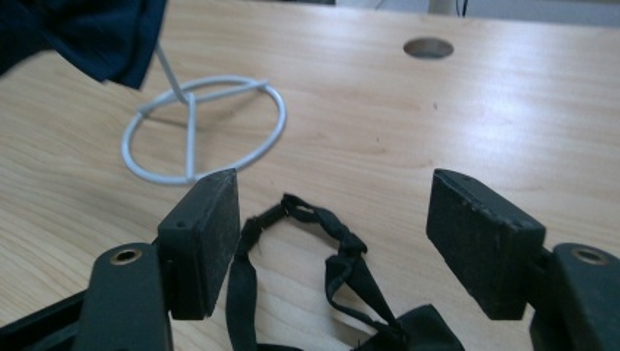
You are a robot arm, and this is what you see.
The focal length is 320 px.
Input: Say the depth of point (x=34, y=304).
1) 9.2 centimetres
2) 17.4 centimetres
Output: 2
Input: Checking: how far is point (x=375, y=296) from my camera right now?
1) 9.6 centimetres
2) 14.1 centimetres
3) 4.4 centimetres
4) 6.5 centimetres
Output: 2
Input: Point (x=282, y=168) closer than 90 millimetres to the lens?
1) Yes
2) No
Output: 2
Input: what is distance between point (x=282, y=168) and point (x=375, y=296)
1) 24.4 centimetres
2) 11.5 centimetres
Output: 2
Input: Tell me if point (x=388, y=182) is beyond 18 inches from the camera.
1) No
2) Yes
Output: 1
